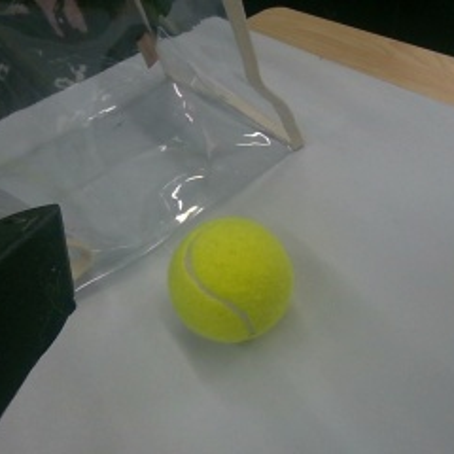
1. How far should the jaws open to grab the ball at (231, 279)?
approx. 0.062 metres
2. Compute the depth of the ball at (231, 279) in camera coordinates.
approx. 0.192 metres
